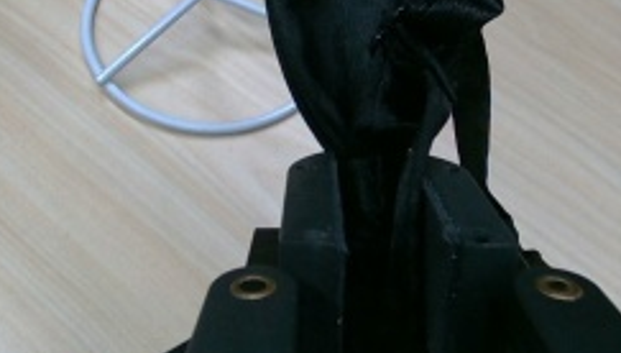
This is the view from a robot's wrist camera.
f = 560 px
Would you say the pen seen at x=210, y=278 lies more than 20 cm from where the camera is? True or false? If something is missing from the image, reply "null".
null

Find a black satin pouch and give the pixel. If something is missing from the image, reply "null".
x=376, y=52

